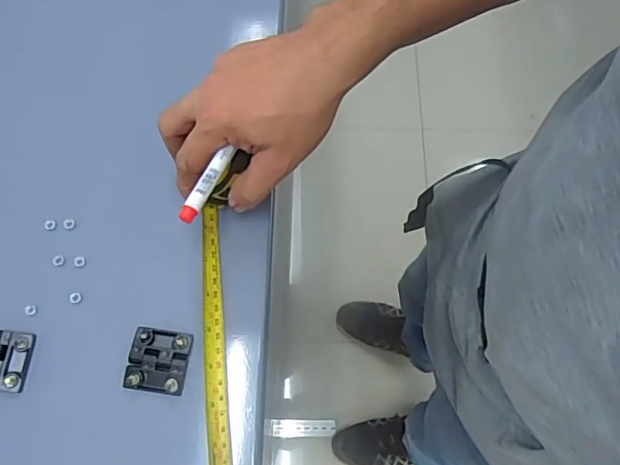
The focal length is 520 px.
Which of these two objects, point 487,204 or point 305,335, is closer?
point 487,204

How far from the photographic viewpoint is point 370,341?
1230 millimetres

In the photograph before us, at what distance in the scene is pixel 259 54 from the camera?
0.33 meters

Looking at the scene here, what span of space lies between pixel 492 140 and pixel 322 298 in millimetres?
695

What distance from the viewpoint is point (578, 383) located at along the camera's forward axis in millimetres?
271

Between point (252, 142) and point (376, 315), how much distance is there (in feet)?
3.08

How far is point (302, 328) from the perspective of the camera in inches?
48.77

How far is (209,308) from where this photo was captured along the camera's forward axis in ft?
1.21

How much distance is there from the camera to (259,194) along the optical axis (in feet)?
1.15

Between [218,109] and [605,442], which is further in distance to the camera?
[218,109]

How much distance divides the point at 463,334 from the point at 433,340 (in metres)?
0.10

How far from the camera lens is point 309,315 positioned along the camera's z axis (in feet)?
4.10

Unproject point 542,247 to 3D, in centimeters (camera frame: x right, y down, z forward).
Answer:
(12.2, 0.8, 27.5)

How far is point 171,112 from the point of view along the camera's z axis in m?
0.35

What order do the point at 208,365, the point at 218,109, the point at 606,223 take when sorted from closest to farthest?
1. the point at 606,223
2. the point at 218,109
3. the point at 208,365

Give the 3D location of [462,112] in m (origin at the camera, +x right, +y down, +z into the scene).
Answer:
(0.425, -0.336, 1.458)

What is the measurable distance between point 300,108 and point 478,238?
0.721 feet

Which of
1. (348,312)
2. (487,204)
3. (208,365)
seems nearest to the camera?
(208,365)

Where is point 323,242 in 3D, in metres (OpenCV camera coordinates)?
(0.033, 0.025, 1.291)

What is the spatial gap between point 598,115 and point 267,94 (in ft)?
0.58

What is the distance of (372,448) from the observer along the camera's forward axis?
1.13 meters

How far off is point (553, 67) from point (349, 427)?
106.6 cm

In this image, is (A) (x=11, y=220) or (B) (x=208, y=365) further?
(A) (x=11, y=220)
